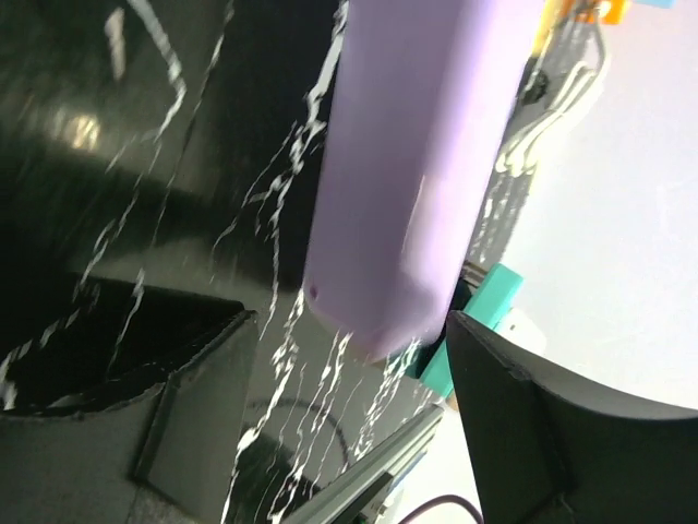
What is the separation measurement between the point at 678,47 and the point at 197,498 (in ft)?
2.27

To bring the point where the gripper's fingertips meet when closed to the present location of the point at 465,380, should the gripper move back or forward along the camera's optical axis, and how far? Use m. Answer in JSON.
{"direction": "back", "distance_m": 0.023}

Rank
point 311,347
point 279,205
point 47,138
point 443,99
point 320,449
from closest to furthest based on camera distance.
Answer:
point 47,138 < point 443,99 < point 279,205 < point 311,347 < point 320,449

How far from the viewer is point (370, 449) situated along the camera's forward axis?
0.37 metres

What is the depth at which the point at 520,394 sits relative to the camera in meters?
0.08

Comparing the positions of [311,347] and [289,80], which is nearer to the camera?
[289,80]

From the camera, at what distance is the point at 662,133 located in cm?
52.7

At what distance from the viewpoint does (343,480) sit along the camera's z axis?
1.092 feet

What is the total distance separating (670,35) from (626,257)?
0.921 feet

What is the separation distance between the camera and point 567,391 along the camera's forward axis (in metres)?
0.08

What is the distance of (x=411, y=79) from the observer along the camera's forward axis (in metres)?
0.12

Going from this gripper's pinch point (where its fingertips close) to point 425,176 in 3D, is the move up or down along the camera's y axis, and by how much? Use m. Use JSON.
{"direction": "up", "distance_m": 0.047}

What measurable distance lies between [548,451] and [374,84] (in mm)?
110

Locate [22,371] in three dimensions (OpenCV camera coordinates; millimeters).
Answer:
(-71, 23, 91)

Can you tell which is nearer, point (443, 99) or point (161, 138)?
point (161, 138)

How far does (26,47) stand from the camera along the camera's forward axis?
71 millimetres

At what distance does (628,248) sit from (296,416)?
510 millimetres

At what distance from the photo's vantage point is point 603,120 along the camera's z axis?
553 mm

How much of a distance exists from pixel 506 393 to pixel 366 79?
100mm

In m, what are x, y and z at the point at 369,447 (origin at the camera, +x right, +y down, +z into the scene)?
(0.013, 0.152, 0.360)

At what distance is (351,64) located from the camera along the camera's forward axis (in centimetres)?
13.6

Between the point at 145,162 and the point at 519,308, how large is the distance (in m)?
0.57

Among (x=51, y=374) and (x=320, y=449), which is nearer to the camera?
(x=51, y=374)

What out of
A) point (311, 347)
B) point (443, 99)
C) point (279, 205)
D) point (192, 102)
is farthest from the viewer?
point (311, 347)

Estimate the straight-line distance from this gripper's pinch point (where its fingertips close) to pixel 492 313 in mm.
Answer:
272

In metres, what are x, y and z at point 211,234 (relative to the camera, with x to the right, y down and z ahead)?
(-0.041, -0.009, 0.122)

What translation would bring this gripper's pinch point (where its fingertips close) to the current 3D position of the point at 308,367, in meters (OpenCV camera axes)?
(-0.020, 0.029, 0.056)
